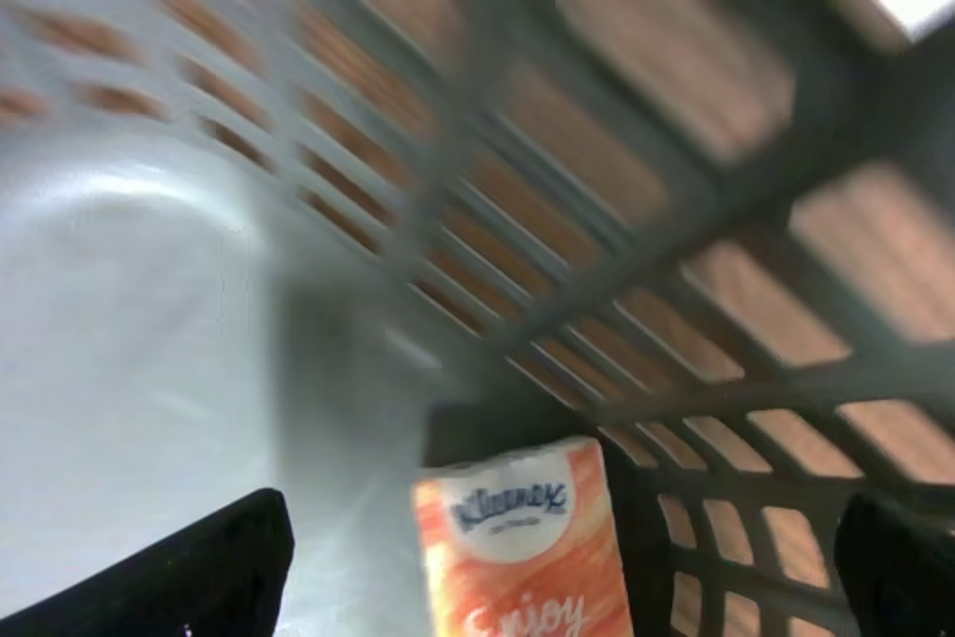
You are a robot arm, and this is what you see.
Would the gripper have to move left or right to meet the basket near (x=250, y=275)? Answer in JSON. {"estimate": "left"}
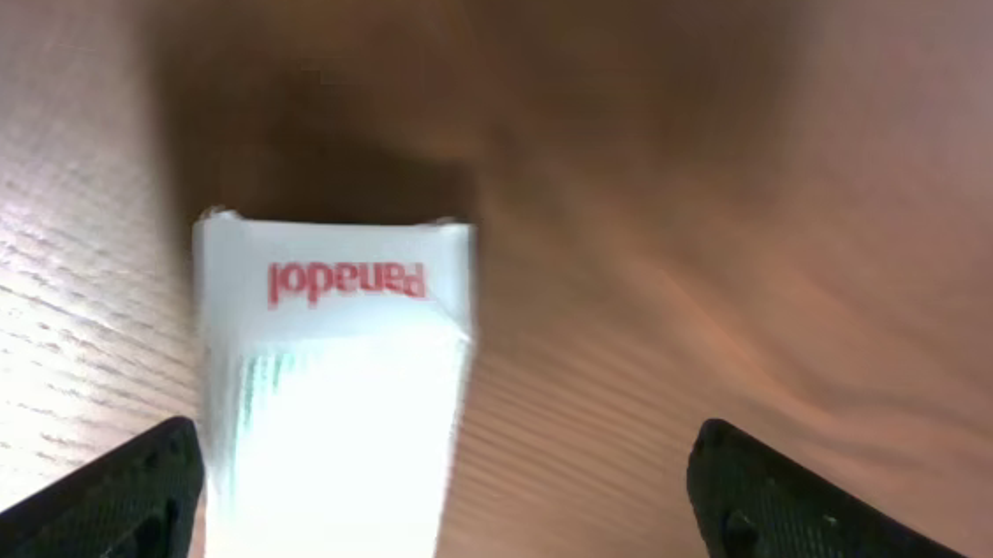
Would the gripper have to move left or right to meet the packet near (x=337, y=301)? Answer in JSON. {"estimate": "left"}
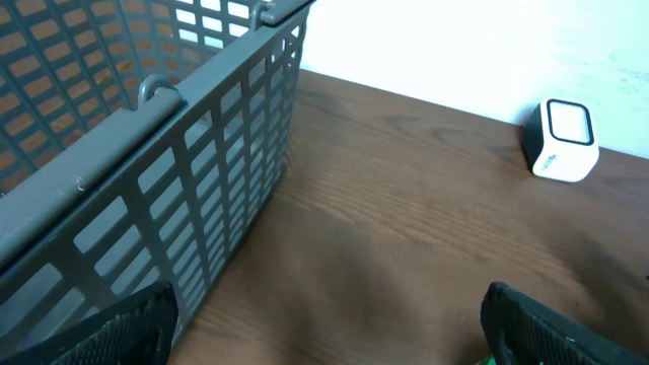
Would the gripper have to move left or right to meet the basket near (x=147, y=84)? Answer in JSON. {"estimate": "left"}
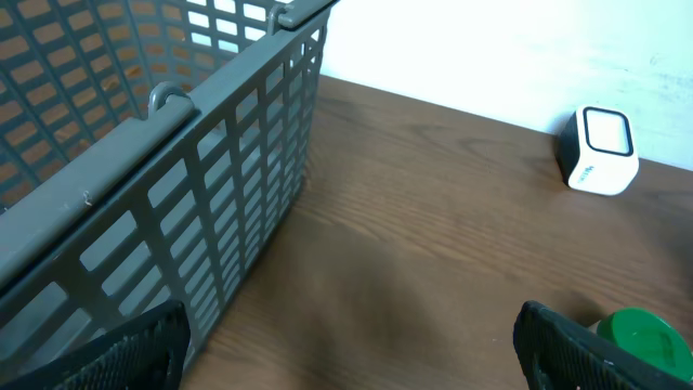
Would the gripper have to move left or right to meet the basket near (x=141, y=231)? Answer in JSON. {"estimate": "left"}
